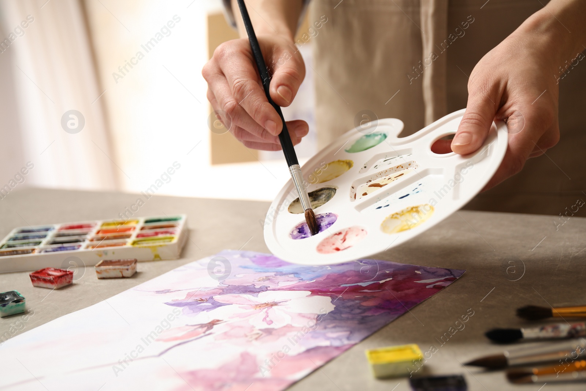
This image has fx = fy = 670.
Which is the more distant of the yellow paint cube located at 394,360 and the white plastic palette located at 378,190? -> The white plastic palette is deeper.
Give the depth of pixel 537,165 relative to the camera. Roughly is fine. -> It's 74 cm away.
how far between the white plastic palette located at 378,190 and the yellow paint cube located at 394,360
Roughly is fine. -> Straight line: 15 cm.
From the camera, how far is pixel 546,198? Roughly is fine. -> That's 75 cm.
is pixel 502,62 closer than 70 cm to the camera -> yes
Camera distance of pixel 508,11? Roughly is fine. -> Looks like 71 cm.
